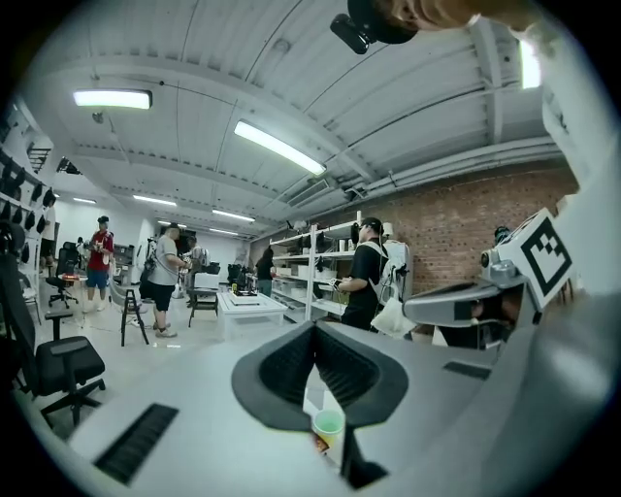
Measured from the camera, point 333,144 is 157 cm away.
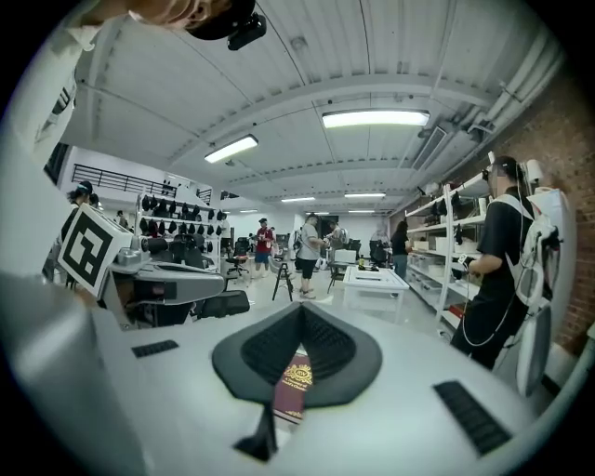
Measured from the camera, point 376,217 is 460 cm away.
